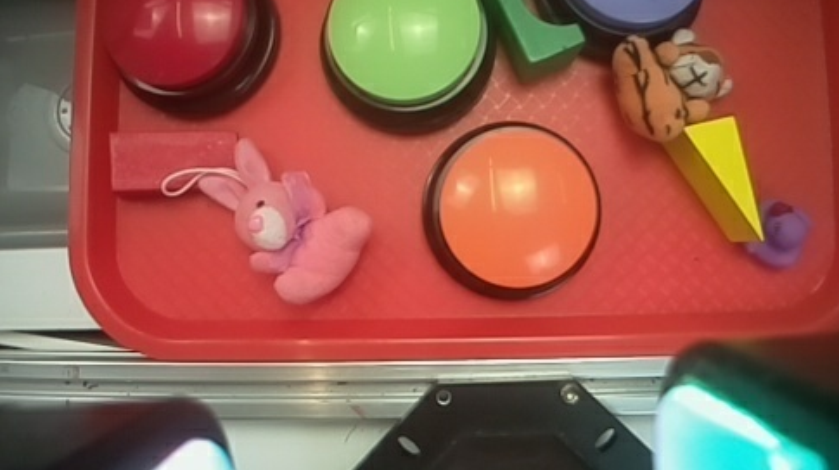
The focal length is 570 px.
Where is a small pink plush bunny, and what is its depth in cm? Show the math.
Pixel: (308, 246)
Edge pixels: (236, 165), (345, 279)
Size in the image = √((345 - 236)² + (279 - 165)²) = 158 px
Real size ≈ 7.6 cm
Depth = focal length × real size / size in the image = 570 × 7.6 / 158 = 27.4 cm
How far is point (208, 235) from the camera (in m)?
0.28
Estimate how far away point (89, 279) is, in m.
0.27
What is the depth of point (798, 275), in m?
0.28
